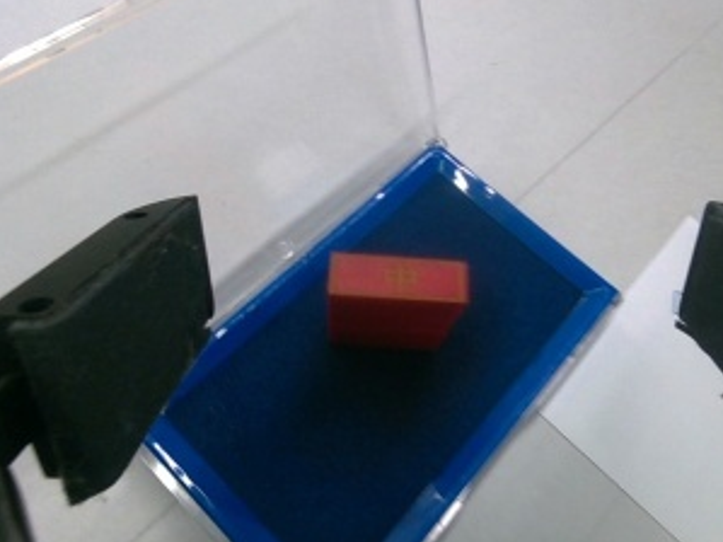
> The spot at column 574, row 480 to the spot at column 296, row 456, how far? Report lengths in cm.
It comes to 8.6 centimeters.
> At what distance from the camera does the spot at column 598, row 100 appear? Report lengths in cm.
The spot at column 598, row 100 sits about 22.3 centimeters away.
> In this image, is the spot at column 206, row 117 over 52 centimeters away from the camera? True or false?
false
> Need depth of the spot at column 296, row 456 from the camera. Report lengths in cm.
Estimated at 14.4 centimeters.
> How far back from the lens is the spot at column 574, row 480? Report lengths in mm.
Close to 157 millimeters.
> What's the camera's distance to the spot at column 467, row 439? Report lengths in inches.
It's 5.8 inches away.
